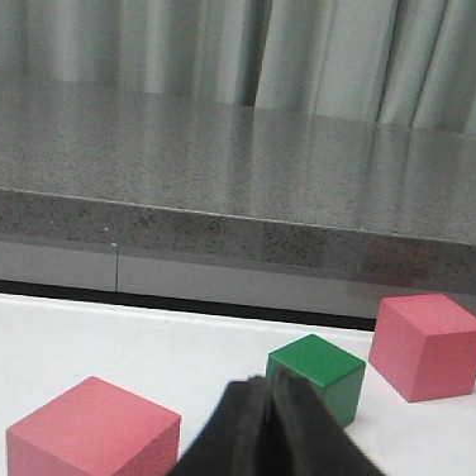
For the shortest reach from an image edge to the green cube @ (334, 372), should the arm enter from the right or left edge? Right.
If one person said the pink cube @ (90, 452) is left of the green cube @ (334, 372) and another said the green cube @ (334, 372) is left of the pink cube @ (90, 452), which claim would be right, the second claim or the first claim? The first claim.
Which way should the camera pan to push the pink cube @ (90, 452) further from the centre of the view, right or left? Right.
